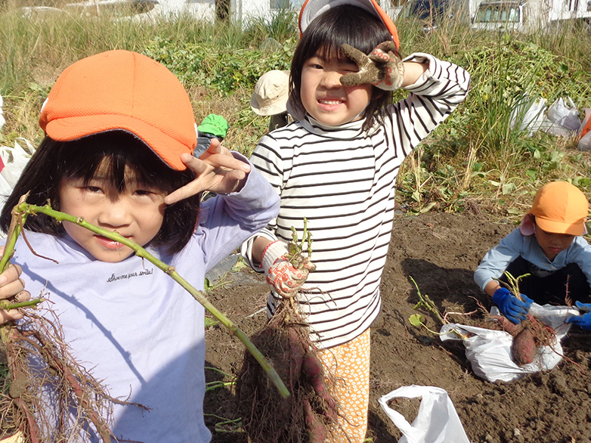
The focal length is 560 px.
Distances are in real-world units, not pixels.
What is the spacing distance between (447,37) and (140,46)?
4889 mm

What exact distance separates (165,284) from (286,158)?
65 cm

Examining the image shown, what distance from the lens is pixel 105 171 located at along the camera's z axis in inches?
42.7

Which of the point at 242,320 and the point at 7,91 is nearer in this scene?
the point at 242,320

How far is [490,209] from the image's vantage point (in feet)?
17.5

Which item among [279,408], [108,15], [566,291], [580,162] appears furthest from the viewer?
[108,15]

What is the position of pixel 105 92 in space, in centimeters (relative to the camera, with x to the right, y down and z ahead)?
(-36, -25, 104)

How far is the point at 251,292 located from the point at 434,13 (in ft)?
20.0

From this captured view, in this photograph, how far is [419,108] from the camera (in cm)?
207

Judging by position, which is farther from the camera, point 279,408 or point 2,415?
point 279,408

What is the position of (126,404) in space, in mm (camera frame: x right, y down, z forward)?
(-346, 375, 1114)

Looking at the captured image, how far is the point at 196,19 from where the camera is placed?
10.2 m

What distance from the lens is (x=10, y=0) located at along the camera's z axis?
11.2 m

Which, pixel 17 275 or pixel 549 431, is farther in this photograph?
pixel 549 431

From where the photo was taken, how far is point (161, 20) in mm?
10182

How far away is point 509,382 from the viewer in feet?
9.76

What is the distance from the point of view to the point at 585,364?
3.00m

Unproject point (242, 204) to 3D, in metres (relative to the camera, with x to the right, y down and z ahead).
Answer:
(-0.13, -0.04, 1.32)

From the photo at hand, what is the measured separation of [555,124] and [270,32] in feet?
15.4

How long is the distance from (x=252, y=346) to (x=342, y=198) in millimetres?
886

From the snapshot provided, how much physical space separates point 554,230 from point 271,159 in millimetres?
1916

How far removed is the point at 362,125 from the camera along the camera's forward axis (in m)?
1.90

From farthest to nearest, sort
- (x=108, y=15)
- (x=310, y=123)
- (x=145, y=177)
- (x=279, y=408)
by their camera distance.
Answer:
(x=108, y=15)
(x=310, y=123)
(x=279, y=408)
(x=145, y=177)
